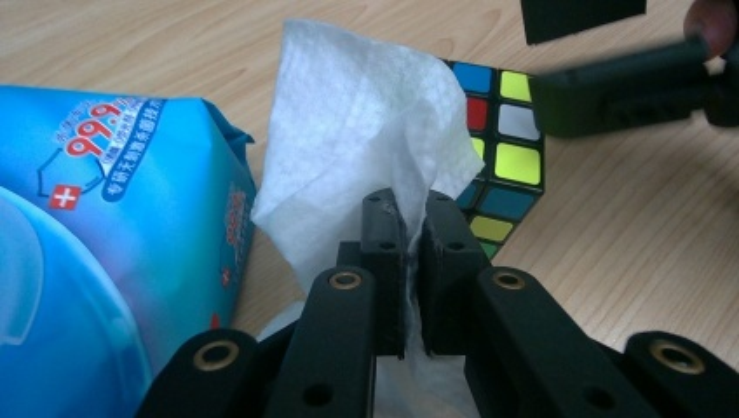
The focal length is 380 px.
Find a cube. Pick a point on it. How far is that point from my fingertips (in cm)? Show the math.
Where the fingertips would meet: at (401, 234), depth ≈ 11.4 cm
Cube: at (508, 147), depth ≈ 12.6 cm
Ahead = object depth - fingertip depth = 12.6 - 11.4 = 1.2 cm
Right of the fingertips ≈ 3.7 cm
Down from the fingertips ≈ -2.8 cm
Total distance = √(ahead² + right² + down²) = √(1.2² + 3.7² + (-2.8)²) = 4.8 cm
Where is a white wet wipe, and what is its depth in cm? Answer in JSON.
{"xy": [349, 131], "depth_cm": 9.4}
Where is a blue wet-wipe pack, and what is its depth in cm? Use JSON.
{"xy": [107, 229], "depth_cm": 9.8}
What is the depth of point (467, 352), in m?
0.073
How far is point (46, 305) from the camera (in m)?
0.086
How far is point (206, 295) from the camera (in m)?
0.116
